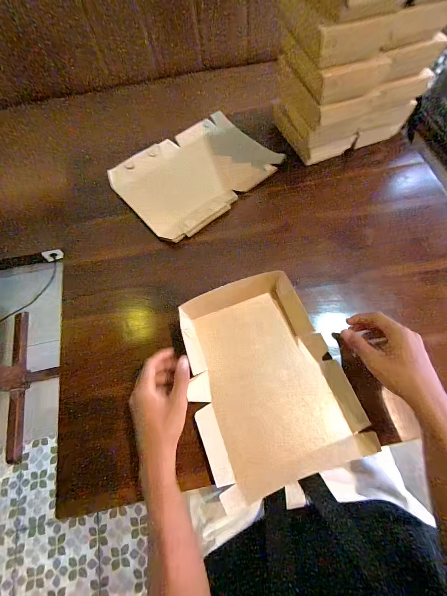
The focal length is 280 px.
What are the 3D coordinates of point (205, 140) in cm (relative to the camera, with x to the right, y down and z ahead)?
(-4.3, -37.1, 65.3)

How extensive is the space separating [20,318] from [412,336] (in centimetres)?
150.6

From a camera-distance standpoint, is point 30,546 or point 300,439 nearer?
point 300,439

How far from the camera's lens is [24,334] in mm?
1289

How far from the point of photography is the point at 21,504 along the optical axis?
1051mm

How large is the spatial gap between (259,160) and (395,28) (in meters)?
0.285

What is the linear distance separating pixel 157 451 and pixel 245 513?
174 mm

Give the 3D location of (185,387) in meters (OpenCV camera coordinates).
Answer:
(-0.053, 0.124, 0.383)

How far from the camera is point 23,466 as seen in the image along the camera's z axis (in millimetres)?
1097

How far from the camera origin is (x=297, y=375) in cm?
45.5

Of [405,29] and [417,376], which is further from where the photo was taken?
[405,29]

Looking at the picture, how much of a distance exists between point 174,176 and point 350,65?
0.378m

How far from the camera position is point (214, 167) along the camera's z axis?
62.8cm

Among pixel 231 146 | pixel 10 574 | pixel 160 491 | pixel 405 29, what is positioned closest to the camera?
pixel 160 491

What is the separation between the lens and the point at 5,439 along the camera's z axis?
1107 mm

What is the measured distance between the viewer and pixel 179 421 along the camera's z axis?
0.365 metres

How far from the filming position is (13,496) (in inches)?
41.76

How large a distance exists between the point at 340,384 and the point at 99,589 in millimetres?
1175

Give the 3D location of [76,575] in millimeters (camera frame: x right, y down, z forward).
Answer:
(-511, 964, 963)

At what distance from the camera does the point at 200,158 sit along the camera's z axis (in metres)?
0.637

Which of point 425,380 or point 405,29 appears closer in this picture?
point 425,380

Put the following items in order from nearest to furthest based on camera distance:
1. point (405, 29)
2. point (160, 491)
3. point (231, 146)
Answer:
point (160, 491)
point (405, 29)
point (231, 146)

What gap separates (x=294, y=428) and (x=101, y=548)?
103.6 centimetres
